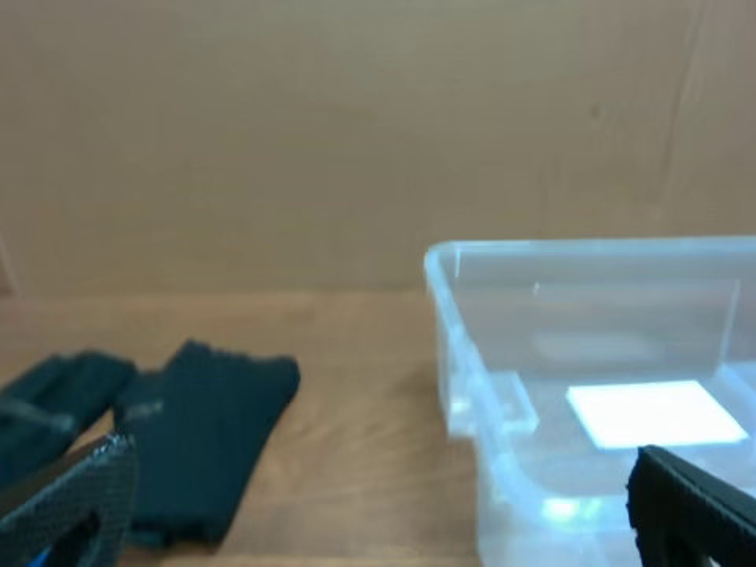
**I need the distance from the fingertips to the dark cloth at column 197, row 410. Give it in mm.**
I'd put it at 333 mm.

